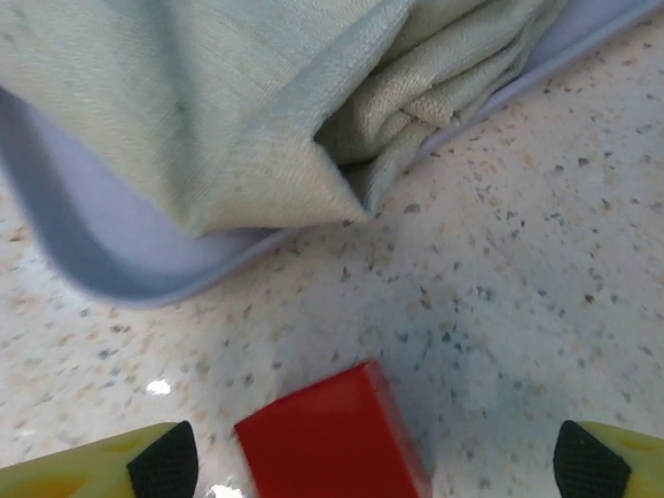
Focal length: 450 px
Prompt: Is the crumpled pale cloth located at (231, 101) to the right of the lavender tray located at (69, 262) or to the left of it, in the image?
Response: right

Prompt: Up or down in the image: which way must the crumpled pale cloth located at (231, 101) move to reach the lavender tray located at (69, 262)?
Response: down

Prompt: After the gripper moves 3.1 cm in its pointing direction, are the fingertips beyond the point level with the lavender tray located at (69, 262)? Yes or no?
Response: no

